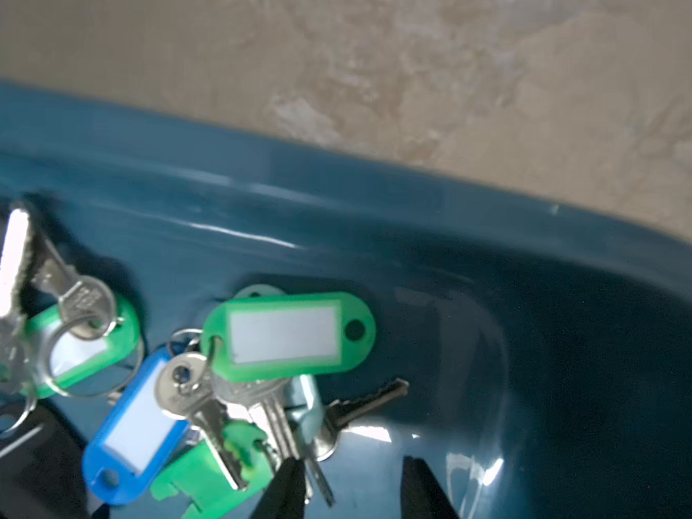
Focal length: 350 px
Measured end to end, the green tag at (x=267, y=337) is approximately 0.05 m.
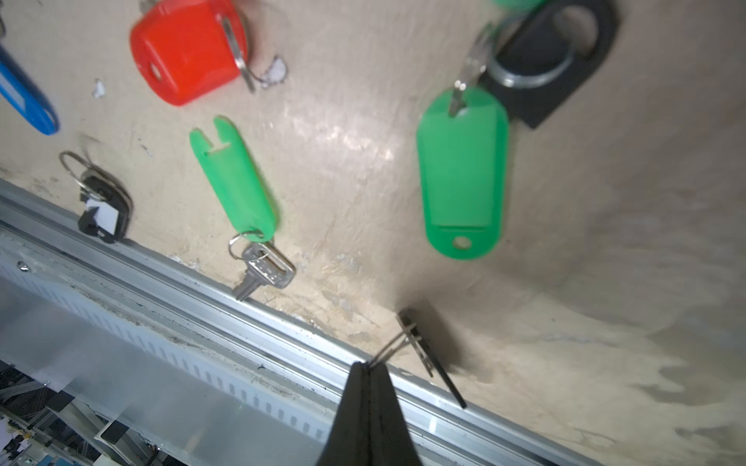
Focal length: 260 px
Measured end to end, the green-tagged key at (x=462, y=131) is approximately 0.05 m.
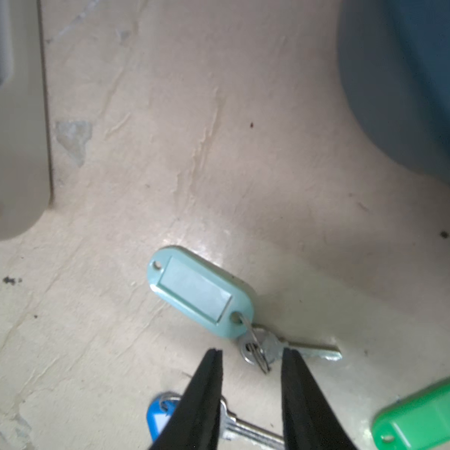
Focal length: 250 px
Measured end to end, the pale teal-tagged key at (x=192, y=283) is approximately 0.04 m.
